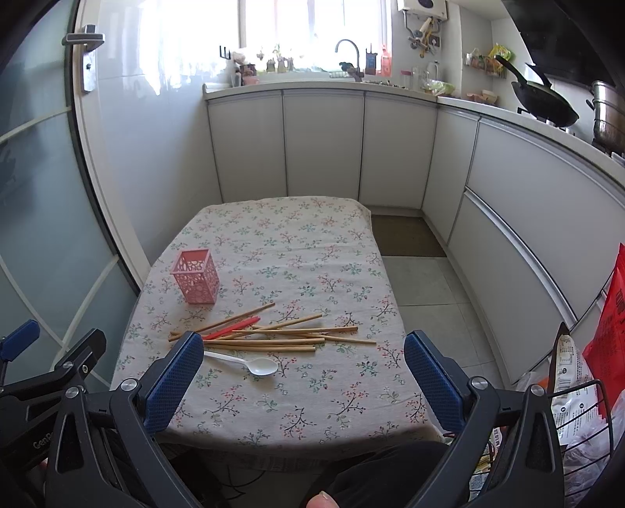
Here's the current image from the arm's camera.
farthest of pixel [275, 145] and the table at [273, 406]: pixel [275, 145]
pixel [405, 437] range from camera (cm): 29.4
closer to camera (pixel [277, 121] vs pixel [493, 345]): pixel [493, 345]
